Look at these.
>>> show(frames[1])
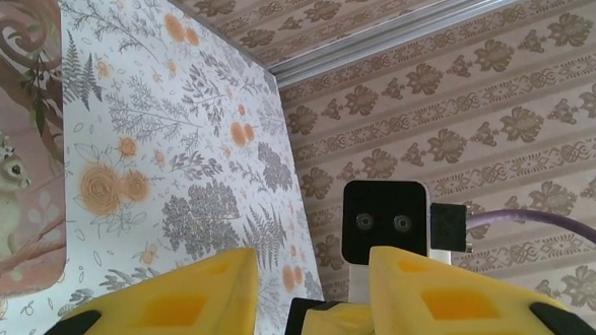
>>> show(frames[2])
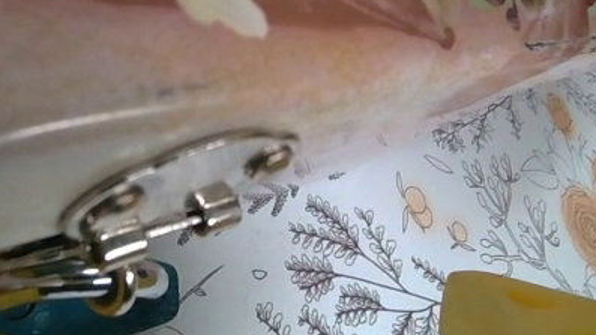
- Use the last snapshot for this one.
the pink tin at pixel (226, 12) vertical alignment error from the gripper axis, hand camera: 5.7 cm up
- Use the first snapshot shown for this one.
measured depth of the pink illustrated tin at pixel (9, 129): 19.6 cm
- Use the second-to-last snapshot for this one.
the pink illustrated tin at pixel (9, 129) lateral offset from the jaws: 15.2 cm left
